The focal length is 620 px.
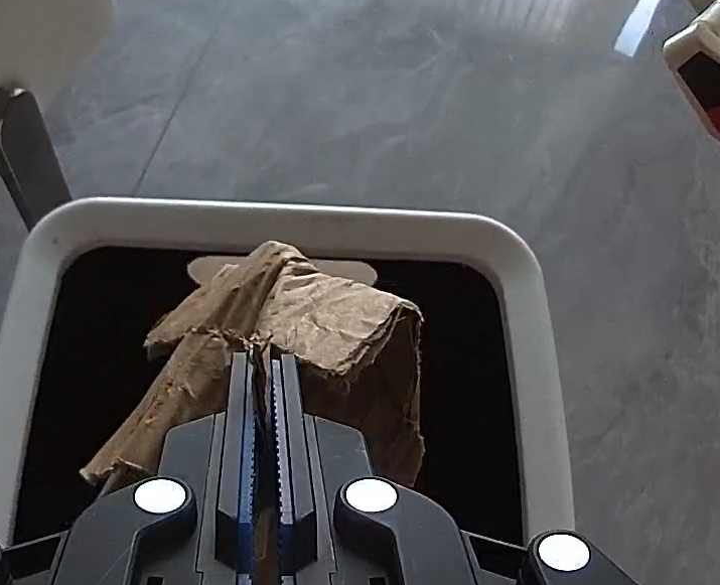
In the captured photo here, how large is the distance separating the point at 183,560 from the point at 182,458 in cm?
2.0

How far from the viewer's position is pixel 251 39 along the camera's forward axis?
70.9cm

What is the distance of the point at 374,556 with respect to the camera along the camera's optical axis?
75 millimetres

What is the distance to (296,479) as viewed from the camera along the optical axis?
0.09 metres

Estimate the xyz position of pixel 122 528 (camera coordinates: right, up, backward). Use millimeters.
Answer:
(-29, -30, -70)

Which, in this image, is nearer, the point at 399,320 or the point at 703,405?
the point at 399,320

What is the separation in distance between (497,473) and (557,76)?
2.158ft

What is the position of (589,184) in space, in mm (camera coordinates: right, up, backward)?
(262, 114, -659)

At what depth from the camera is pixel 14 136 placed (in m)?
0.35

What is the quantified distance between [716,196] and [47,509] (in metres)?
0.77

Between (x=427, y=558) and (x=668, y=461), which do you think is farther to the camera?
(x=668, y=461)

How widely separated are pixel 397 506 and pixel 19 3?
38.8cm

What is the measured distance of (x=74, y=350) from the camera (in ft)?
0.73

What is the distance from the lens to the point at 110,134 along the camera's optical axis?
61.1 centimetres

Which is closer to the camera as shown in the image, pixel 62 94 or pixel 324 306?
pixel 324 306

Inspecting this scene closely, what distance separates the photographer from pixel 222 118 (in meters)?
0.64

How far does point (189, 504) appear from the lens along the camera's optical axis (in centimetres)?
7.6

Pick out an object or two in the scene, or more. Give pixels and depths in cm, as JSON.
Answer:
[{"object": "white-rimmed trash bin", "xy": [531, 321], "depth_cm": 23.3}]
